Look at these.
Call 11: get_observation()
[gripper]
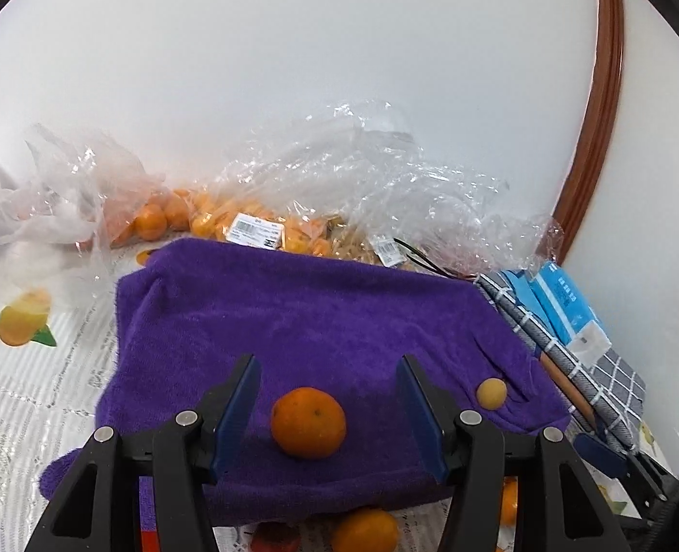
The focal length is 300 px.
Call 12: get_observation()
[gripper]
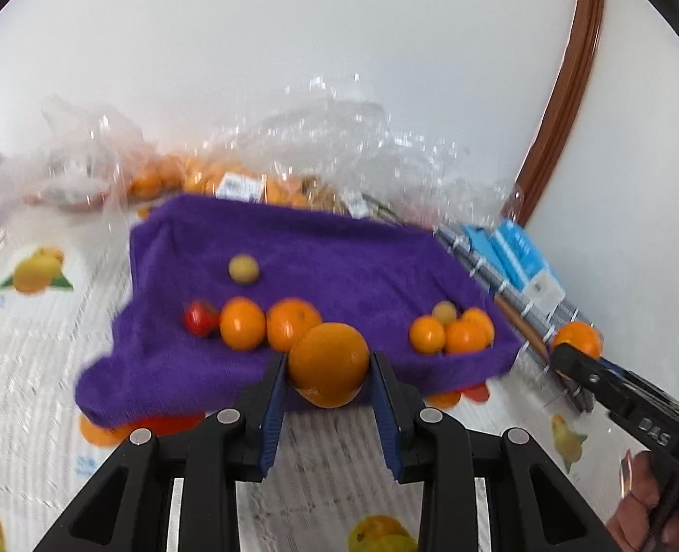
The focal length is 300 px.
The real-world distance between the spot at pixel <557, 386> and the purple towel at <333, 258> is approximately 0.327 meters.
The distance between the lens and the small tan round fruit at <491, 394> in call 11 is 0.203 meters.
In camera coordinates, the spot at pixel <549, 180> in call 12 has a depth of 0.586 meters.
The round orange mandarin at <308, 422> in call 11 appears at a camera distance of 0.138 meters.
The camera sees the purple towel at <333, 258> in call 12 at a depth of 0.328 meters.
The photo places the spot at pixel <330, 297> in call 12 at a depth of 0.273 meters.
